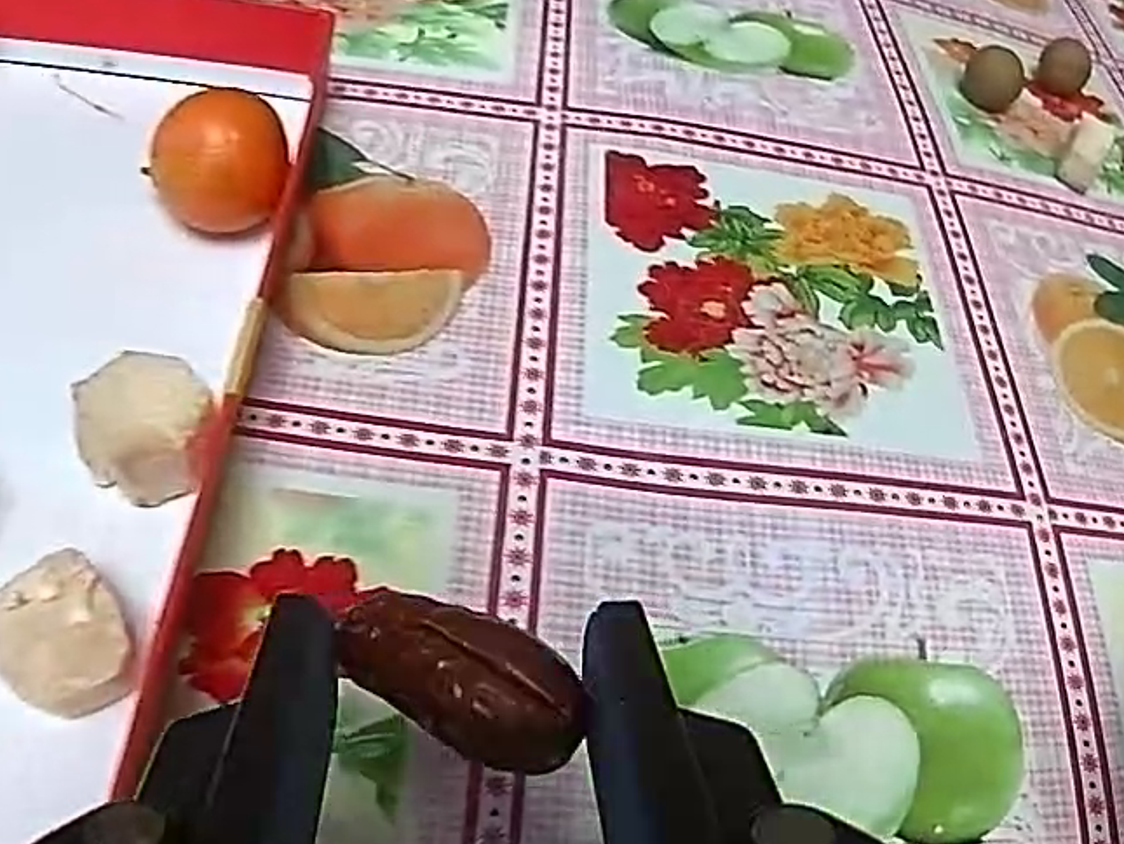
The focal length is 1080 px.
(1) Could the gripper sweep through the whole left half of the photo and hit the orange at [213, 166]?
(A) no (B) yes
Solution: (B) yes
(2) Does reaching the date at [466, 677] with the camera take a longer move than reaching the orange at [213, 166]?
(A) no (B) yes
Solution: (A) no
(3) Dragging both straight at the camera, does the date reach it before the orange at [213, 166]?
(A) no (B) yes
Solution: (B) yes
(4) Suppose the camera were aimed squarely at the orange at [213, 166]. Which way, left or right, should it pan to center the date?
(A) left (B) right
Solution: (B) right
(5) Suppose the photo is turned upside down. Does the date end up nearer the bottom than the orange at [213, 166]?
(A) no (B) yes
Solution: (A) no
